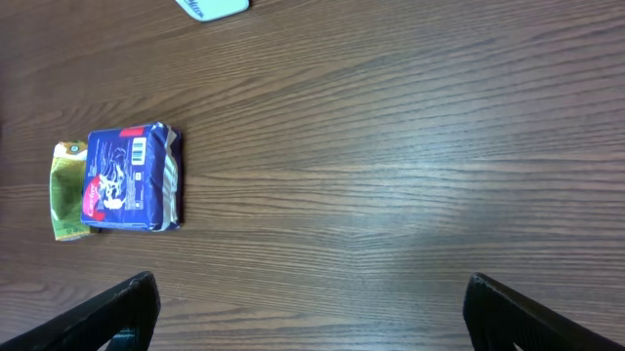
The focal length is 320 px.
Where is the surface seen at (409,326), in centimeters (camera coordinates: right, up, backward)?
(10.0, -15.2, -31.3)

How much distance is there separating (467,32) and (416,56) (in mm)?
53

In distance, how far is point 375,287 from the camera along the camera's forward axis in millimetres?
328

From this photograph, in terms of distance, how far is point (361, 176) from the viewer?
0.344m

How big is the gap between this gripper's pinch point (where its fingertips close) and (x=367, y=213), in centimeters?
25.1

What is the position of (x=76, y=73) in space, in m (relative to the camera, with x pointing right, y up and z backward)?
(-0.388, 0.168, -0.522)

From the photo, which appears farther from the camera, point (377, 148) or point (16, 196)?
point (16, 196)

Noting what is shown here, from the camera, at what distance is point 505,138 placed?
30.0 cm

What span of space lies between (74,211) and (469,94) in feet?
1.665

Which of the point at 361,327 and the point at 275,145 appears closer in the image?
the point at 361,327

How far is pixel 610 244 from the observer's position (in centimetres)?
26.6

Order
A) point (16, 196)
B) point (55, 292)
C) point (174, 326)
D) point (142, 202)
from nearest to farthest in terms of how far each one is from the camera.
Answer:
point (142, 202) → point (174, 326) → point (55, 292) → point (16, 196)

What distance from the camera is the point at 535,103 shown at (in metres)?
0.294

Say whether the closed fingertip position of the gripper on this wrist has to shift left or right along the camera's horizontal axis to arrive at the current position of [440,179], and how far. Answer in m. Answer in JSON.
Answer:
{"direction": "right", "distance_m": 0.132}

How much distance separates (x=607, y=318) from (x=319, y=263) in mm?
254

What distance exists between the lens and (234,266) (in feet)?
1.269

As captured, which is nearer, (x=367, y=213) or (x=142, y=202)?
(x=367, y=213)

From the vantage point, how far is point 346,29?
366 mm

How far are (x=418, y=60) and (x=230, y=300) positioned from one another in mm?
350

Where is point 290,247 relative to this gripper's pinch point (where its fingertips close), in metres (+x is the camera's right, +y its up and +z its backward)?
(-0.022, -0.049, -0.269)

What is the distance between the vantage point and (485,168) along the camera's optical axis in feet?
0.995

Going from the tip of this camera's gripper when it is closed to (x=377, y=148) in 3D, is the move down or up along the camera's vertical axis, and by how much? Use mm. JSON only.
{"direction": "up", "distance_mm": 62}

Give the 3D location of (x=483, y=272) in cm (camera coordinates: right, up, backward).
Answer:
(16.4, -9.3, -29.6)

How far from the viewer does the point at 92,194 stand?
16.02 inches

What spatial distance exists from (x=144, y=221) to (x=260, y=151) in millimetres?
161

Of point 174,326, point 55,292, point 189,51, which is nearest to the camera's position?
point 174,326
